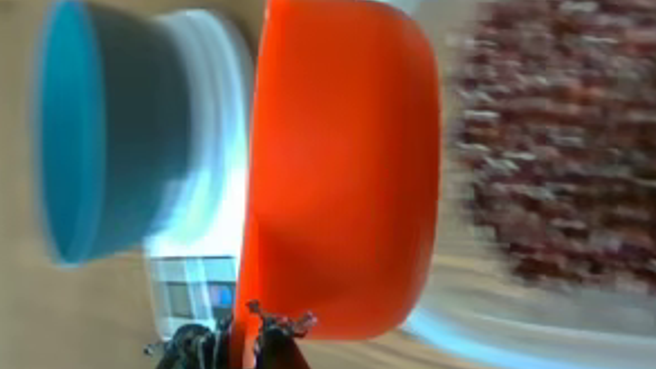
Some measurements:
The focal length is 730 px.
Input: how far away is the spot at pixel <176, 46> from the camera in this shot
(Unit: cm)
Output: 41.6 cm
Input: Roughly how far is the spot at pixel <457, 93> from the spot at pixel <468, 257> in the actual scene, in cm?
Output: 8.1 cm
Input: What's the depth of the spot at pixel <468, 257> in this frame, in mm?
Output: 296 mm
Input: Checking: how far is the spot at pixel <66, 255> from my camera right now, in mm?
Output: 449 mm
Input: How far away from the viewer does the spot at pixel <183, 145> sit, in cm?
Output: 40.2 cm
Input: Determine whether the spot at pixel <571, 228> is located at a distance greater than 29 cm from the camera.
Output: Nope
